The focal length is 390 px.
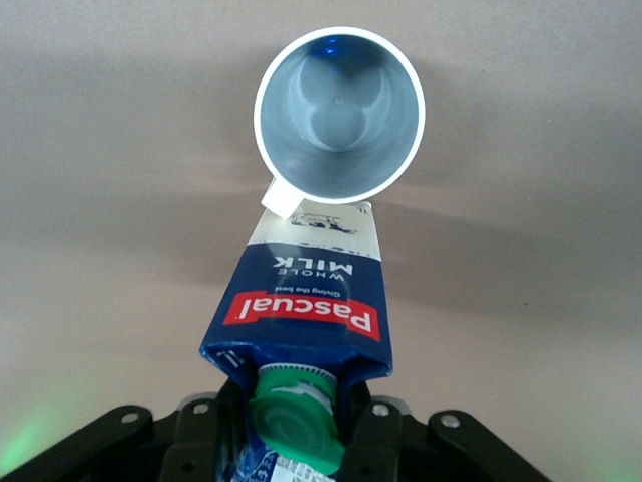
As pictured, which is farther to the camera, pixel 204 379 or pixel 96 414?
pixel 96 414

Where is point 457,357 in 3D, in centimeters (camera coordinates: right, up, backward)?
(12.9, -11.1, -36.7)

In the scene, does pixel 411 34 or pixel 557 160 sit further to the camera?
pixel 557 160

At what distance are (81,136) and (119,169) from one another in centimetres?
3.5

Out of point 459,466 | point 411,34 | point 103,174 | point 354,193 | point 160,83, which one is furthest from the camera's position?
point 103,174

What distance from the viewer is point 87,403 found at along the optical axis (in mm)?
419

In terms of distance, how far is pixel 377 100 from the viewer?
267 mm

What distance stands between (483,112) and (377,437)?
0.242 metres

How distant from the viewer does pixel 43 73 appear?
27.4 cm

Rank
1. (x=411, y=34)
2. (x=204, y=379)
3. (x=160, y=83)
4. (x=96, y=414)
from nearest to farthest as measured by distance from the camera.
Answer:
(x=411, y=34)
(x=160, y=83)
(x=204, y=379)
(x=96, y=414)

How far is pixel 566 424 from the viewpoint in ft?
1.310

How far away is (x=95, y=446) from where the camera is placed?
0.318ft

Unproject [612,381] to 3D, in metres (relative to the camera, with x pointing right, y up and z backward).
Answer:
(0.283, -0.137, -0.372)

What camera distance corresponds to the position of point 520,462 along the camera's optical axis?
9.3 cm

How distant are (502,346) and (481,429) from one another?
0.932 ft

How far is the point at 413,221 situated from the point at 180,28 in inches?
8.42

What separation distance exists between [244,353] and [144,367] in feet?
1.034

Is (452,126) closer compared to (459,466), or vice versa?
(459,466)

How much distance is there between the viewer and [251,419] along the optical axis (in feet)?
0.430

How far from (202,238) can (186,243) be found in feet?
0.049

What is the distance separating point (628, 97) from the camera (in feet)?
0.860

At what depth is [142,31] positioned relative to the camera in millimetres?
259

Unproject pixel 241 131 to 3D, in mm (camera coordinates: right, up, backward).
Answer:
(-58, 80, -285)
